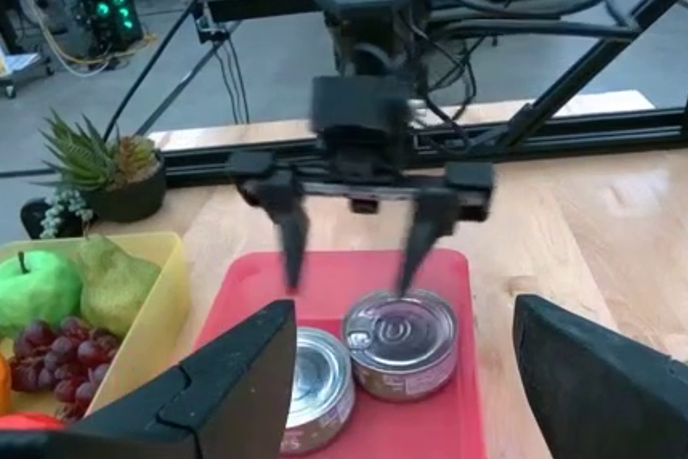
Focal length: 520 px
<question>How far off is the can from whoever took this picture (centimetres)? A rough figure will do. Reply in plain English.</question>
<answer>Close to 37 cm.</answer>
